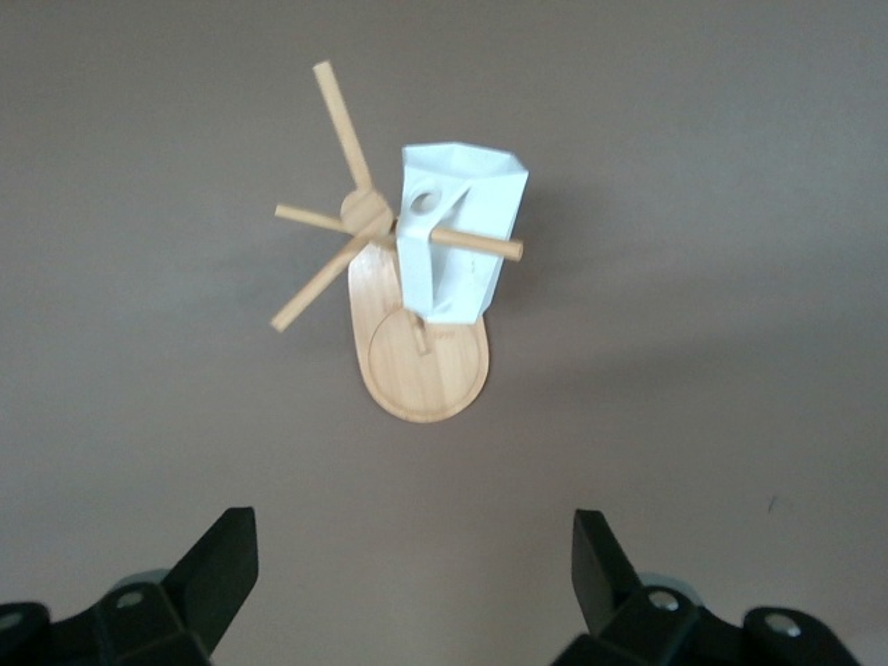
Question: From the wrist camera's point of view, how high or low is the cup at column 482, row 201 relative to the gripper's aim?
Answer: 129 millimeters up

Question: Determine the axial distance between the fingertips and the rack at column 423, row 378.
Answer: 408 millimeters

Question: What is the lateral distance, with direction, from the gripper tips to the cup at column 482, row 201?
Answer: 30 millimeters to the right

Question: Determine the axial distance between the fingertips and the cup at column 482, row 201.
Answer: 166 millimeters

